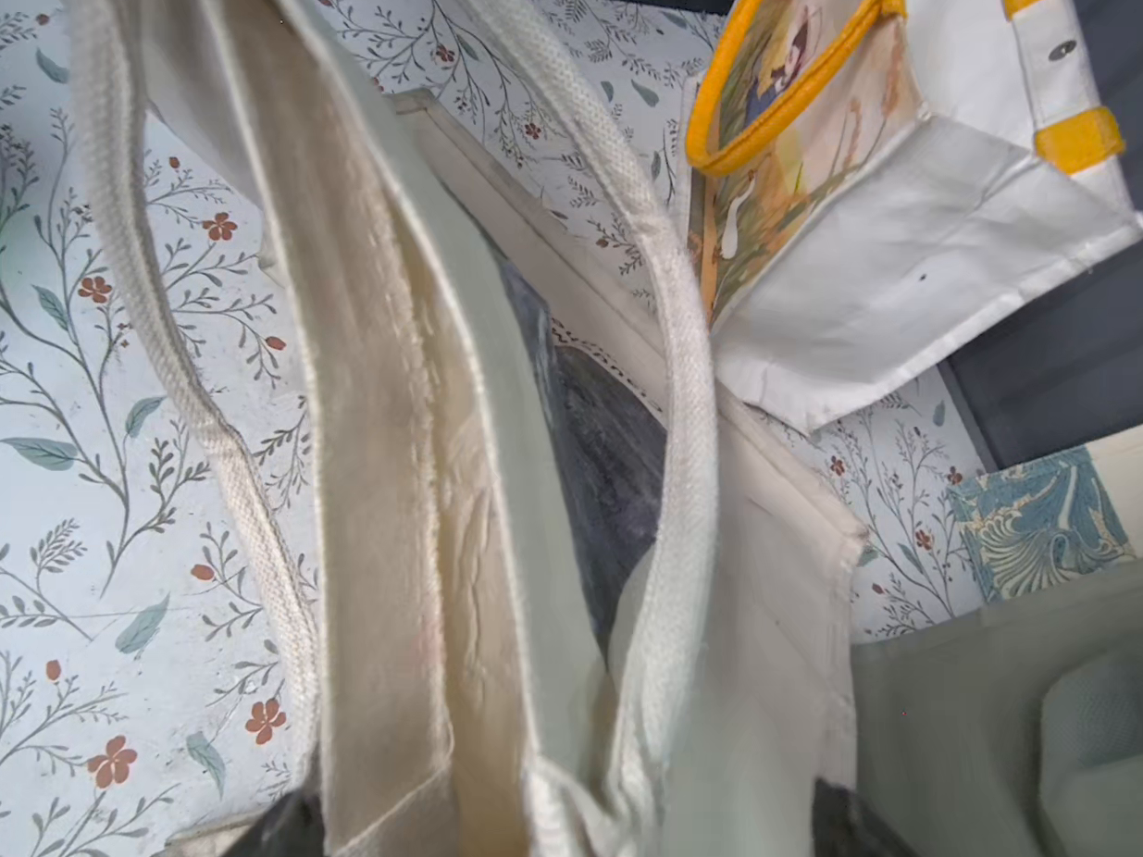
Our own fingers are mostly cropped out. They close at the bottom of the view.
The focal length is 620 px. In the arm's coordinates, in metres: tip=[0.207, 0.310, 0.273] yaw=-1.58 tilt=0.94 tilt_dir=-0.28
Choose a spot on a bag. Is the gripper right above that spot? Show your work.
Bag: pixel (902, 144)
Going straight down, the gripper lands at: (581, 822)
Offset right in the image ≈ 0.168 m
Offset up in the image ≈ 0.249 m
Image right, in the arm's axes = (cos(yaw), sin(yaw)) = (cos(-1.58), sin(-1.58)) = (-0.009, -1.000)
Image up, in the arm's axes = (-sin(yaw), cos(yaw)) = (1.000, -0.009)
Move = offset right · image right + offset up · image up = 0.168 · (-0.009, -1.000) + 0.249 · (1.000, -0.009) = (0.247, -0.170) m
Target = tip + move = (0.207, 0.310) + (0.247, -0.170) = (0.454, 0.140) m
Distance to move = √(0.247² + (-0.170)²) = 0.300 m
Lined up (within 0.02 m)? 0.300 ≥ 0.02, so no
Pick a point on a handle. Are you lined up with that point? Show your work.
Handle: pixel (884, 2)
Going straight down, the gripper lands at: (581, 822)
Offset right in the image ≈ 0.160 m
Offset up in the image ≈ 0.319 m
Image right, in the arm's axes = (cos(yaw), sin(yaw)) = (cos(-1.58), sin(-1.58)) = (-0.009, -1.000)
Image up, in the arm's axes = (-sin(yaw), cos(yaw)) = (1.000, -0.009)
Move = offset right · image right + offset up · image up = 0.160 · (-0.009, -1.000) + 0.319 · (1.000, -0.009) = (0.318, -0.163) m
Target = tip + move = (0.207, 0.310) + (0.318, -0.163) = (0.525, 0.147) m
Distance to move = √(0.318² + (-0.163)²) = 0.357 m
Lined up (within 0.02 m)? 0.357 ≥ 0.02, so no
